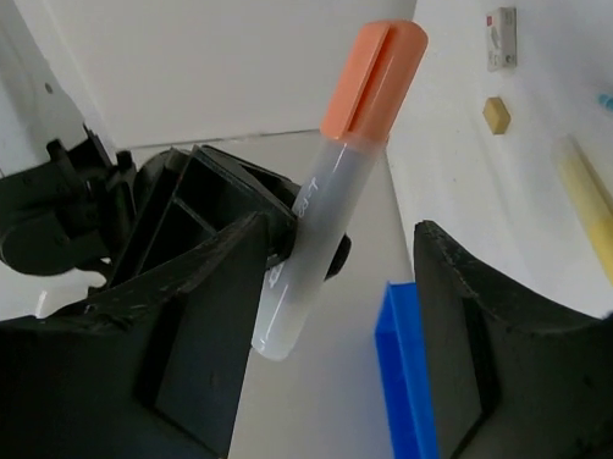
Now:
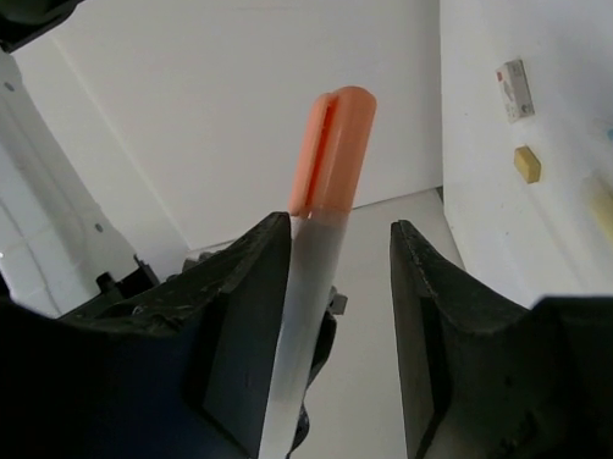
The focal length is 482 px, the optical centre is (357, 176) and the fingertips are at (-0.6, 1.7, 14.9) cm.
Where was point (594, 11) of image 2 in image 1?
out of view
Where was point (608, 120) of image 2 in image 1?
[601, 85]
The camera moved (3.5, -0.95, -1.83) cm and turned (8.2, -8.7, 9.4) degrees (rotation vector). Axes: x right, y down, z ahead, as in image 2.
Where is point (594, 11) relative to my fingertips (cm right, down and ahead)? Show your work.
Same point in image 1: out of view, so can't triangulate
Depth by eye ≈ 31.4 cm
Right of the camera ≈ 15.6 cm
Down from the camera ≈ -10.9 cm
From the fingertips = (right, down, depth) − fingertips = (15.6, -10.9, 31.4) − (-0.6, 1.7, 14.9) = (16.2, -12.6, 16.5) cm
Between the fingers? no
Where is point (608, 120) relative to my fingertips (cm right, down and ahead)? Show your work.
Same point in image 1: (601, 85)
Lens distortion: small
Without the rotation = (601, 85) rotated by (-8.2, 8.7, -9.4) degrees = (679, 103)
Disparity in x = 679 − 608 = 71 px
Pixels from centre = 679 − 357 = 322 px
Depth = (focal length × move right − pixels from centre × move ahead) ÷ disparity = (482 × 3.5 − 322 × (-1.83)) ÷ 71 = (1687 − (-589.26)) ÷ 71 = 2276.26 ÷ 71 = 32.1 cm
Right of the camera ≈ 16.9 cm
Down from the camera ≈ -3.8 cm
From the fingertips = (right, down, depth) − fingertips = (16.9, -3.8, 32.1) − (-0.6, 1.7, 14.9) = (17.5, -5.5, 17.2) cm
Between the fingers? no
